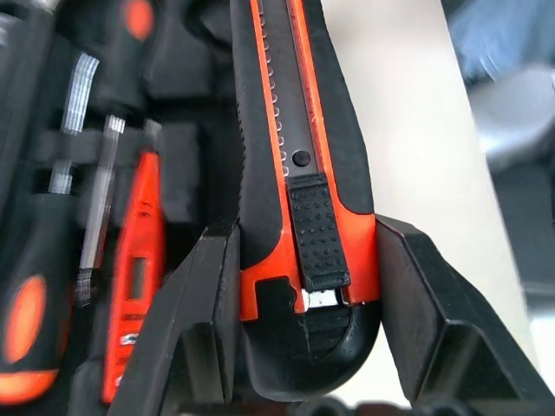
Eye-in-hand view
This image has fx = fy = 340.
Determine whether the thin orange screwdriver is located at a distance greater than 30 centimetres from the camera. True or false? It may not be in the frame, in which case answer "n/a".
false
